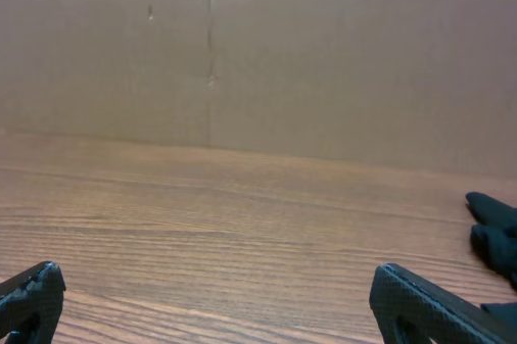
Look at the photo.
In the photo, the cloth at pixel [509, 232] is found to the right of the gripper.
The distance from the camera to the cloth at pixel [509, 232] is 355 millimetres.
